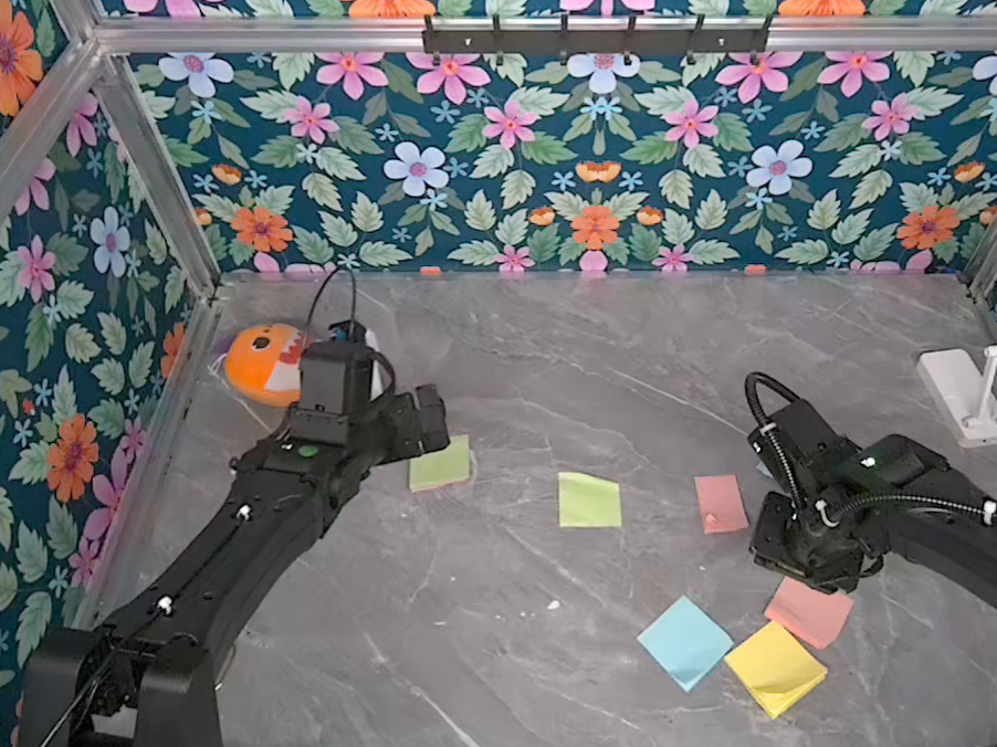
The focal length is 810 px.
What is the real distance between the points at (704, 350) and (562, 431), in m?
0.246
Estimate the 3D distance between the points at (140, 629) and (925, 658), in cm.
77.9
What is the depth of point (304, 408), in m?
0.680
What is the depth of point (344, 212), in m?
1.174
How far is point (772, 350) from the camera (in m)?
1.143
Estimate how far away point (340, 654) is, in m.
0.885
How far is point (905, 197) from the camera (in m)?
1.160
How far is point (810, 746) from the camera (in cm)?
81.5
